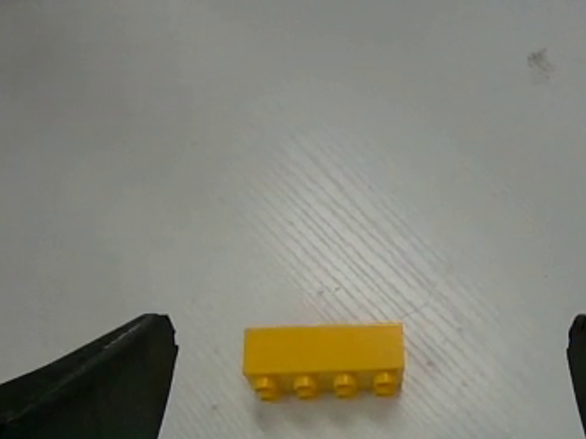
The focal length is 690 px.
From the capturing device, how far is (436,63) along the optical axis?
1.216ft

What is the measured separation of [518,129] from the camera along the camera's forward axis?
0.34m

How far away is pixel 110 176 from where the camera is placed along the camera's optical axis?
35.8 cm

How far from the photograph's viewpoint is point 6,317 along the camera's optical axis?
0.33 metres

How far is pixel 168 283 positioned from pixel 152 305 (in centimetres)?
1.3

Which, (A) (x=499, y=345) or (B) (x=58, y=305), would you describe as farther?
(B) (x=58, y=305)

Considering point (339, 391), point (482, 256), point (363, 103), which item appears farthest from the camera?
point (363, 103)

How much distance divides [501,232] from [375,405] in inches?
3.99

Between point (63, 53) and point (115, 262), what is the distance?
0.458ft

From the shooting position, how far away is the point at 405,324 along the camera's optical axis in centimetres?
30.3

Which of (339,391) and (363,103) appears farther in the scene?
(363,103)

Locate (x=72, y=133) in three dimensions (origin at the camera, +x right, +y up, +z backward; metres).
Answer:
(-0.114, 0.045, -0.374)

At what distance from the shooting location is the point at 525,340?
0.29 m

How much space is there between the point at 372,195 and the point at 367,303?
57mm

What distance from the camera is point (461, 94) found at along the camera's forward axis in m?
0.36

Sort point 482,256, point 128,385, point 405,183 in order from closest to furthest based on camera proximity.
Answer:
point 128,385 < point 482,256 < point 405,183

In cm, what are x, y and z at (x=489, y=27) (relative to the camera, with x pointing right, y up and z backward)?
(11.1, 10.9, -38.0)

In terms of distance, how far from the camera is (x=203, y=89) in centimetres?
37.9

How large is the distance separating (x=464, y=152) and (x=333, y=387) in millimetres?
138

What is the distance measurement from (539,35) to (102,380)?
0.33 m

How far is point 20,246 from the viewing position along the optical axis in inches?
13.55

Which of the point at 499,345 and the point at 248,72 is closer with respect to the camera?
the point at 499,345

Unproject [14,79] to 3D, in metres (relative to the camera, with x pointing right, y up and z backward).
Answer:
(-0.152, 0.077, -0.396)
